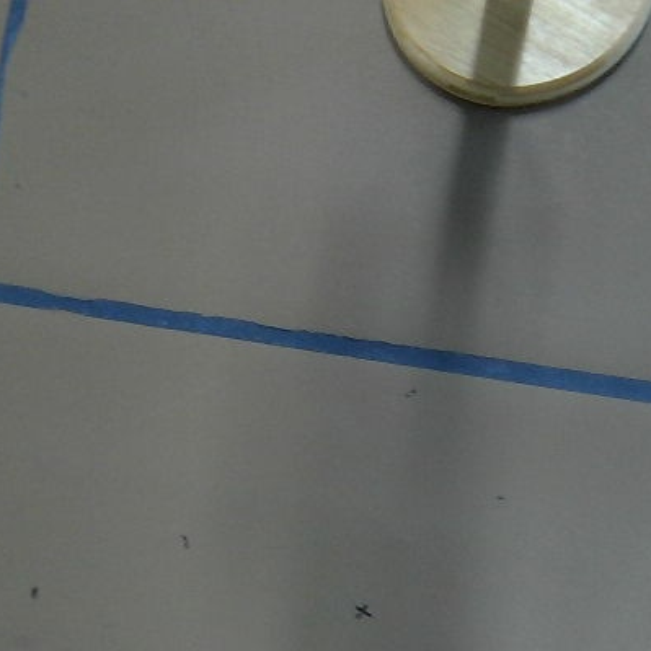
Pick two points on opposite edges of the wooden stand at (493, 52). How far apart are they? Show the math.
Physical size ≈ 10.7 cm
Endpoints: (402, 52), (627, 52)
Apparent size = 627 - 402 = 225 px
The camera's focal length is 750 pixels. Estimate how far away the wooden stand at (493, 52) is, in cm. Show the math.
Depth = focal length × physical size / apparent size = 750 × 10.7 / 225 = 35.7 cm
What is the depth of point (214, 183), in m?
0.385
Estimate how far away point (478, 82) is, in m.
0.361
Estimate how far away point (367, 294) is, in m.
0.371
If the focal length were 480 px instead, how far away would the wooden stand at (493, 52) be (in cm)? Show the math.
Depth = focal length × physical size / apparent size = 480 × 10.7 / 225 = 22.8 cm
